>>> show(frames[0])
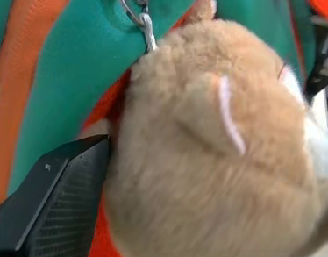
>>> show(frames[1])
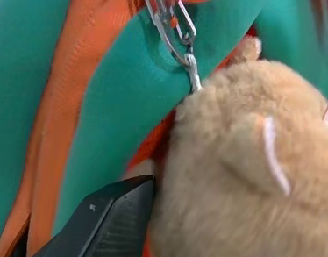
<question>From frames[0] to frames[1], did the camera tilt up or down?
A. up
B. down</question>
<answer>A.</answer>
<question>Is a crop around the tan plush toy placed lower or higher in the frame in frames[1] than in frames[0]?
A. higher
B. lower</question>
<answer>B.</answer>
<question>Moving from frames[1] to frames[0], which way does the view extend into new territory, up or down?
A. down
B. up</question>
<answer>A.</answer>
